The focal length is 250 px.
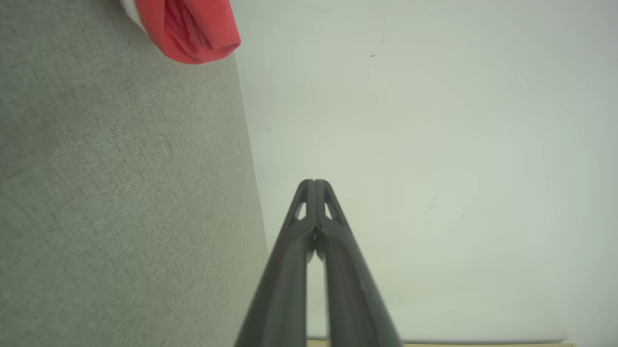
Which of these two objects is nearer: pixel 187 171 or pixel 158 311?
pixel 158 311

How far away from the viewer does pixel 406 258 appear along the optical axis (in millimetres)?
754

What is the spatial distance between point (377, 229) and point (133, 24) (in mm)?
677

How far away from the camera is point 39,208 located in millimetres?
108

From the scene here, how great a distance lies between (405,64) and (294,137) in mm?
298

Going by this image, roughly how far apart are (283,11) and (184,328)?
555 millimetres

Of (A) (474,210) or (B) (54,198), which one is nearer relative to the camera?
(B) (54,198)

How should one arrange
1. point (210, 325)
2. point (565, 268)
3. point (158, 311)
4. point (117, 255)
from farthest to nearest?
point (565, 268) > point (210, 325) > point (158, 311) > point (117, 255)

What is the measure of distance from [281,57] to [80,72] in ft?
1.57

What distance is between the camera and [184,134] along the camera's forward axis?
219 mm

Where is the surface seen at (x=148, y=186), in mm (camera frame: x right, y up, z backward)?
(-115, -10, -175)

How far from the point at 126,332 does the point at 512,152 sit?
0.73 meters

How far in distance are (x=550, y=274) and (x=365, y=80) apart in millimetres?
818

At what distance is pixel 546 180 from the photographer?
1.941ft

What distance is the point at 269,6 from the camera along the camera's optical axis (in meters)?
0.50

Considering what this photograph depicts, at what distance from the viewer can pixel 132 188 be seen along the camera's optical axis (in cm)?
16.1

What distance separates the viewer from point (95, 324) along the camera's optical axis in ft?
0.45

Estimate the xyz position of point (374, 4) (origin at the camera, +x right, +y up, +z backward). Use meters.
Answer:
(0.127, 0.329, -0.490)

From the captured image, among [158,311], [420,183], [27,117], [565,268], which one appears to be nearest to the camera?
[27,117]

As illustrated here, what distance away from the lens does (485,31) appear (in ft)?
1.52

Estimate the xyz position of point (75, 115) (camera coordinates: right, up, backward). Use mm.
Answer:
(-120, 30, -123)

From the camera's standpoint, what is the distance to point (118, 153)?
15.0cm
